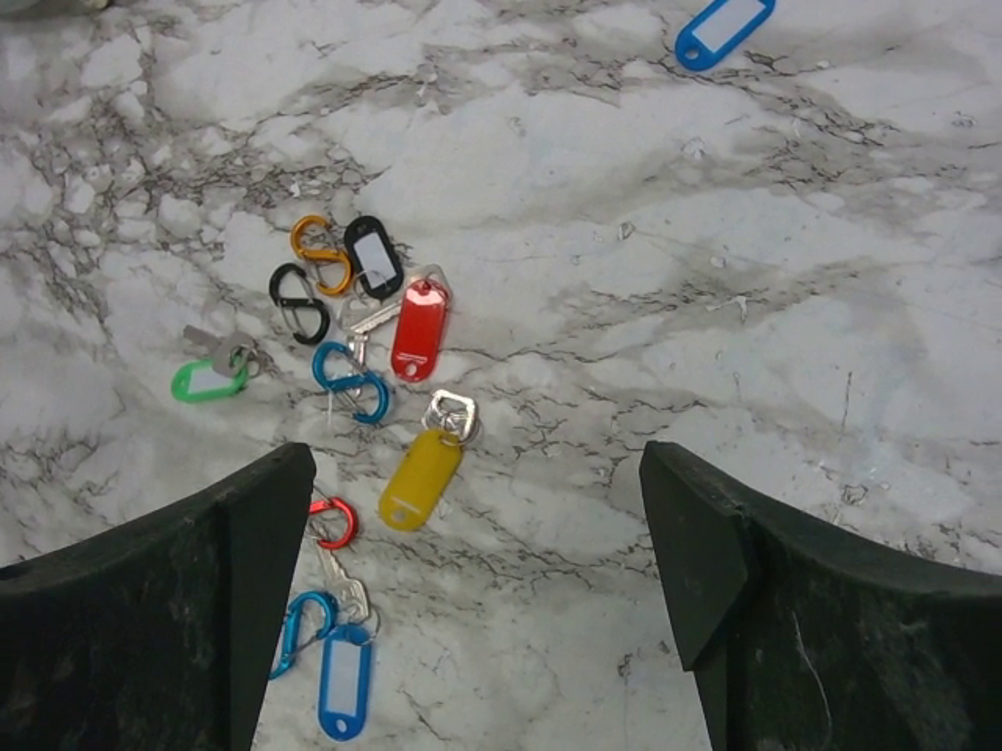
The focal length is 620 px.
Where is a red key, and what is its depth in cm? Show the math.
Pixel: (426, 298)
Endpoints: (409, 380), (430, 280)
Size in the image = sqrt((430 - 409)**2 + (380 - 280)**2) = 102 px
True size ~ 4.8 cm
Distance = focal length * true size / size in the image = 620 * 4.8 / 102 = 29.2 cm
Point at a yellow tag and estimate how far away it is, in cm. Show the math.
Pixel: (426, 470)
Endpoints: (392, 528), (448, 432)
Size in the image = sqrt((448 - 392)**2 + (528 - 432)**2) = 111 px
True size ~ 4.9 cm
Distance = focal length * true size / size in the image = 620 * 4.9 / 111 = 27.4 cm
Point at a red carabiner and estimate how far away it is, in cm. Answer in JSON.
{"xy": [329, 504], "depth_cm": 28.5}
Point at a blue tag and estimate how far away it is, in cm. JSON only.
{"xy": [342, 707], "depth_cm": 26.6}
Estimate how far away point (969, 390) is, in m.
0.214
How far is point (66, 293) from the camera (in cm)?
38.3
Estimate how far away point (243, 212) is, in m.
0.345
